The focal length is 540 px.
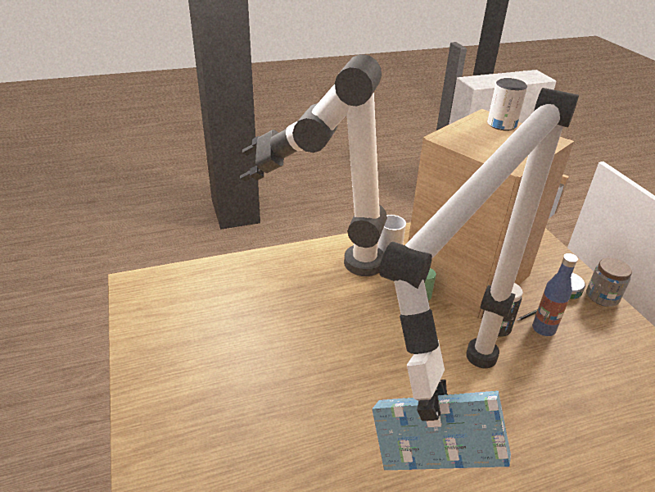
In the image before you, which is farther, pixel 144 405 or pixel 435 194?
pixel 435 194

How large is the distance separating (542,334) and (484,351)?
8.25 inches

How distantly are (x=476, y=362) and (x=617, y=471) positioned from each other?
34.9 cm

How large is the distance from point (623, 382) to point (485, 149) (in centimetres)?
63.1

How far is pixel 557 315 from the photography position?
52.64 inches

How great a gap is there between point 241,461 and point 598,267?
3.415 ft

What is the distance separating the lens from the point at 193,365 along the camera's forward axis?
127.4 centimetres

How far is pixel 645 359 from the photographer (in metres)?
1.33

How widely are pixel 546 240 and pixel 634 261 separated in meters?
0.37

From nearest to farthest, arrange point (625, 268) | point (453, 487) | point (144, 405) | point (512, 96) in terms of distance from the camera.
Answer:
1. point (453, 487)
2. point (144, 405)
3. point (512, 96)
4. point (625, 268)

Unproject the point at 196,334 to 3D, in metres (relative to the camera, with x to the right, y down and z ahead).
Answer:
(-0.325, 0.219, 1.354)

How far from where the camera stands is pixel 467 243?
134.7cm

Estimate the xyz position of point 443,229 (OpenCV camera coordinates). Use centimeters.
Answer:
(17.4, -2.5, 81.5)

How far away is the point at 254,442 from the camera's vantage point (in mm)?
1118

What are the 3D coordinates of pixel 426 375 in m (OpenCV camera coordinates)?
(0.137, 0.180, 0.755)

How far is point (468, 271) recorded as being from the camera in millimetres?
1381

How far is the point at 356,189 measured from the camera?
1417mm

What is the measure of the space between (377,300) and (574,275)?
0.56 meters

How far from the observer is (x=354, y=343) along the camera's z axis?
4.411ft

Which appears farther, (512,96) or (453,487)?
(512,96)

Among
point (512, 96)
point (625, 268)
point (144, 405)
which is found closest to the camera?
point (144, 405)

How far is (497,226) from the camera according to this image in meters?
1.26
